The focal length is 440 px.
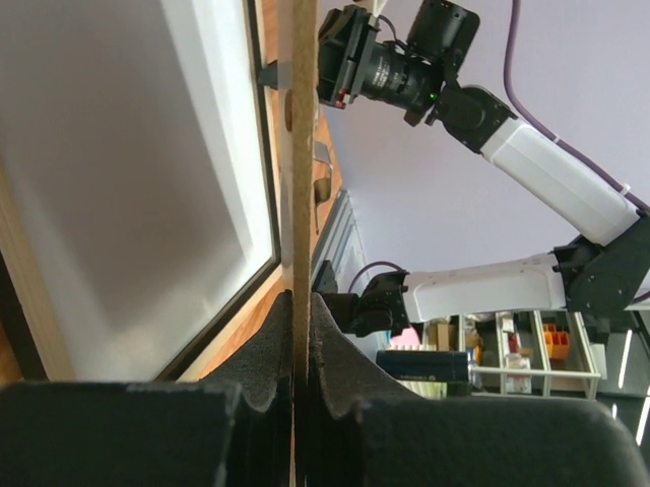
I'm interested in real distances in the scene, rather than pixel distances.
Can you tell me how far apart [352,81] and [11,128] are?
32.0 centimetres

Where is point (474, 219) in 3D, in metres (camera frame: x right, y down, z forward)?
(0.299, -0.048, 0.893)

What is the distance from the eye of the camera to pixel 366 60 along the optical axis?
0.455 meters

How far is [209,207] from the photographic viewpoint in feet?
1.361

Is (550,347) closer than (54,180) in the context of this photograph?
No

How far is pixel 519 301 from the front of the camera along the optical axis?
1.838 ft

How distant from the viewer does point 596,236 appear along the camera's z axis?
0.505m

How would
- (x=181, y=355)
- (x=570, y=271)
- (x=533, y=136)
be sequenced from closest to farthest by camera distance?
(x=181, y=355), (x=533, y=136), (x=570, y=271)

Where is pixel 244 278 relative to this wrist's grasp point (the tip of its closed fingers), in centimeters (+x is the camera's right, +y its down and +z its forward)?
(-8.1, 2.0, 33.1)

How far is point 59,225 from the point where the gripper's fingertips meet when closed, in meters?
0.192

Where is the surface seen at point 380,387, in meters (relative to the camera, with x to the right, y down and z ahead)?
(0.009, 0.024, 0.074)

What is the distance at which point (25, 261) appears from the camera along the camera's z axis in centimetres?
23.8

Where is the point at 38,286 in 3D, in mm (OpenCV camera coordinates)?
(-166, 25, 245)

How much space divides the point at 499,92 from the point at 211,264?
1.878 feet

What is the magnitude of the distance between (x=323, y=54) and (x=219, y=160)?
153mm

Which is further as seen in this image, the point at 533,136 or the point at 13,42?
the point at 533,136

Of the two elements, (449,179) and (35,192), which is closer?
(35,192)

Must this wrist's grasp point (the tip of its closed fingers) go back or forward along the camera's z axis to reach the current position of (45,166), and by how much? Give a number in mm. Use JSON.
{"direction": "forward", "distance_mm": 102}

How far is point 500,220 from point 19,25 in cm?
83.0

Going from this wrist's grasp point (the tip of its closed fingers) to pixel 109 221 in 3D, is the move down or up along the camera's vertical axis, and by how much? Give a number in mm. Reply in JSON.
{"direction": "up", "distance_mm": 34}

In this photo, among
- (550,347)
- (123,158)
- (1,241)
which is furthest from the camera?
(550,347)

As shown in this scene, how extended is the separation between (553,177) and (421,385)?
71.7 centimetres

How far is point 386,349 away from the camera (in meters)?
1.106

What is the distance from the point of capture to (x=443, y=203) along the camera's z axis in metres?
0.886

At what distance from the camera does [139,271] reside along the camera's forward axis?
0.325 meters

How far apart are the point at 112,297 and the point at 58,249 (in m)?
0.054

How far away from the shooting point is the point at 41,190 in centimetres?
24.8
